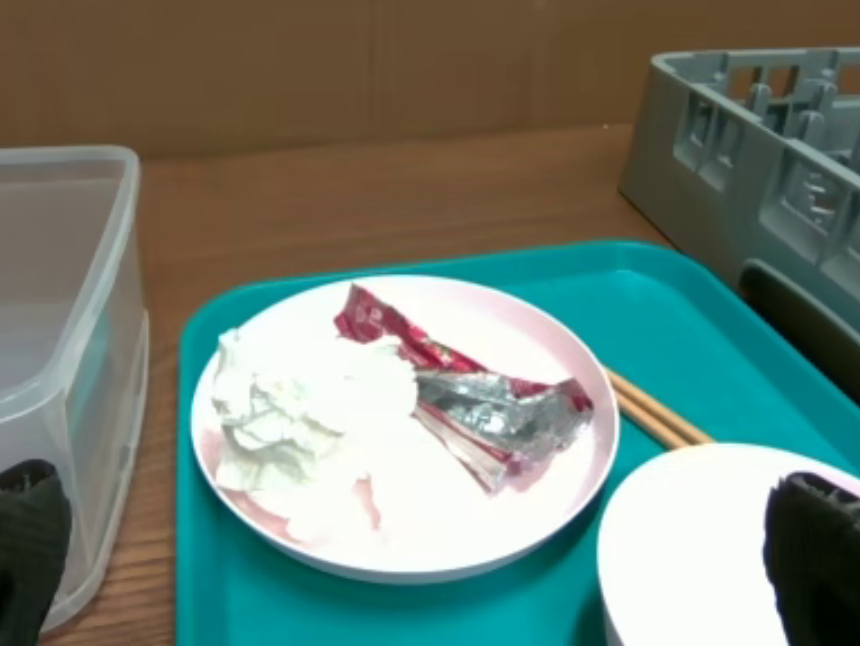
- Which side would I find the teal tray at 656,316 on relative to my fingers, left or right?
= right
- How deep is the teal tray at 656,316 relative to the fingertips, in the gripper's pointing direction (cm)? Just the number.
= 28.9
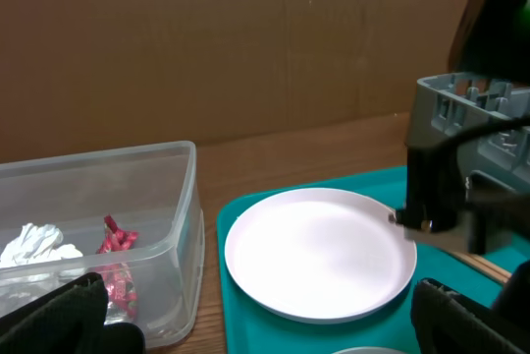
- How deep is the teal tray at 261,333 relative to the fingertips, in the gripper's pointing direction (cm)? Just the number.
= 11.0
